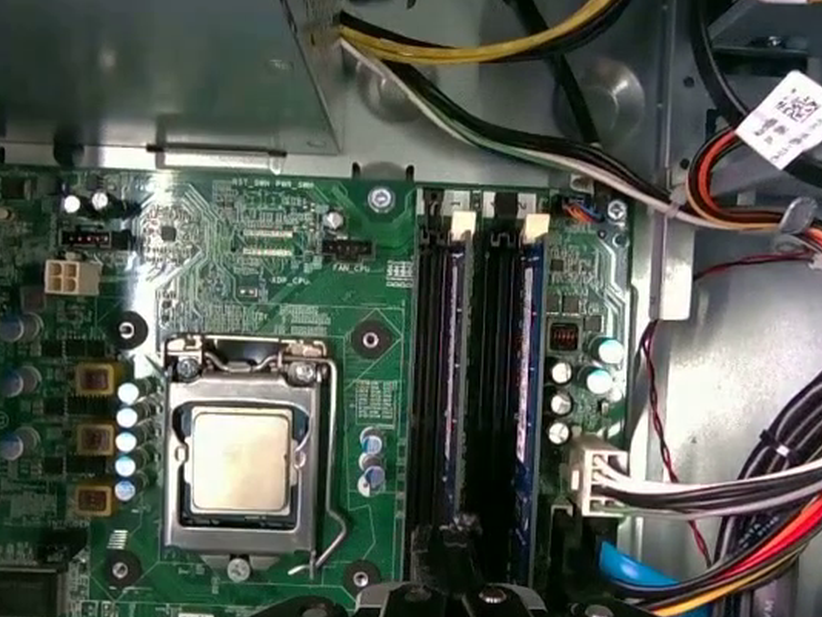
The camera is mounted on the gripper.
Input: Which half of the photo should I crop off to keep the square silver processor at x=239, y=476, right or left?
Output: right
Input: Trimming one side off the image so that the large green motherboard at x=187, y=399 stays in, which side goes, the left or right?
Output: right
